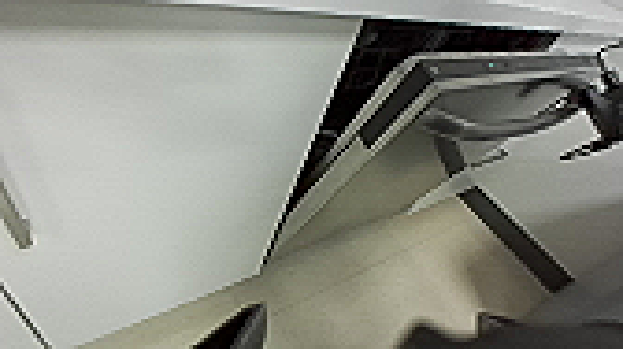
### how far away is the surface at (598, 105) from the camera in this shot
Around 0.572 metres.

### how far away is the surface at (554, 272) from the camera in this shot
Around 1.358 metres.

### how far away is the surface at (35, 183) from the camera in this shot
Around 0.328 metres.

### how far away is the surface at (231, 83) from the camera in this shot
Around 0.360 metres.

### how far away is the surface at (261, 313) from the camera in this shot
Around 0.131 metres.

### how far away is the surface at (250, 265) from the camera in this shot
Around 0.793 metres.

